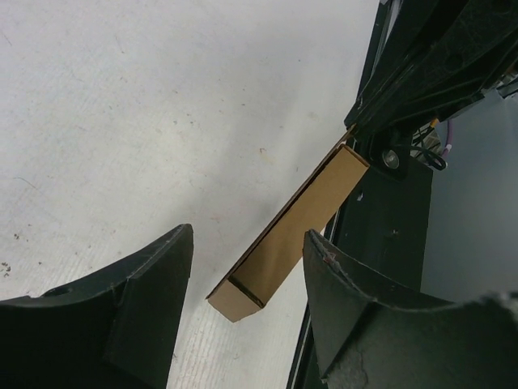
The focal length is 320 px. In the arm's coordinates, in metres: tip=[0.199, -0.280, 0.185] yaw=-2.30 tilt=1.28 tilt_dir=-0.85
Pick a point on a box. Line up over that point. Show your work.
Box: at (244, 292)
Where the gripper would land: (183, 277)
Error right in the picture: about 0.009 m
Error up in the picture: about -0.023 m
Picture right, in the arm's axes = (cos(yaw), sin(yaw)) = (cos(-2.30), sin(-2.30)) = (-0.666, -0.746)
Picture up, in the arm's axes = (-sin(yaw), cos(yaw)) = (0.746, -0.666)
Move = error right * picture right + error up * picture up = 0.009 * (-0.666, -0.746) + (-0.023) * (0.746, -0.666) = (-0.023, 0.009) m
Goal = tip + move = (0.199, -0.280) + (-0.023, 0.009) = (0.176, -0.271) m
Length of the move = sqrt((-0.023)^2 + 0.009^2) = 0.025 m
Lined up before the move (within 0.02 m)? 0.025 >= 0.02, so no
